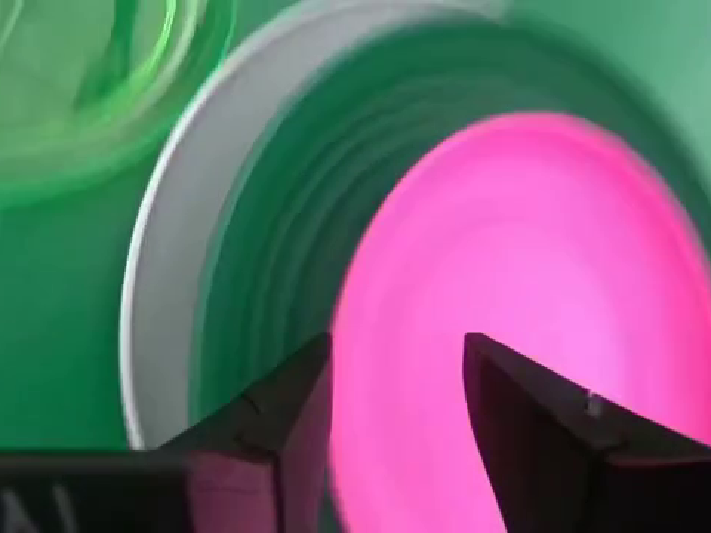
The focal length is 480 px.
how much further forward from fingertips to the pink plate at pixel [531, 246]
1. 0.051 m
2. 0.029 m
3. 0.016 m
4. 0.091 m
4
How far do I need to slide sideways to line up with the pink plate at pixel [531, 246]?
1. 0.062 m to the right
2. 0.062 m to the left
1
